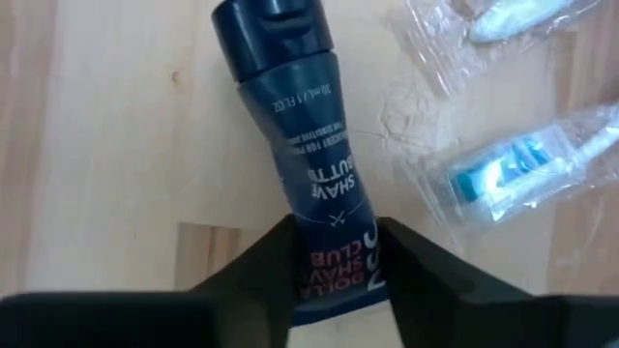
Measure the straight-line distance from the dark navy tube seen at x=314, y=164 to the point at x=337, y=94. Answer in mm. Number only. -> 18
Measure the straight-line distance from the point at x=101, y=263 to the point at x=403, y=61. Answer in mm. Number only. -> 118
Measure the straight-line distance from the point at x=117, y=152 to the point at x=249, y=156. Answer in mm. Number only. -> 43
Measure the straight-line distance from the point at x=526, y=209 to the point at x=139, y=163. Answer in mm. Number only. -> 124
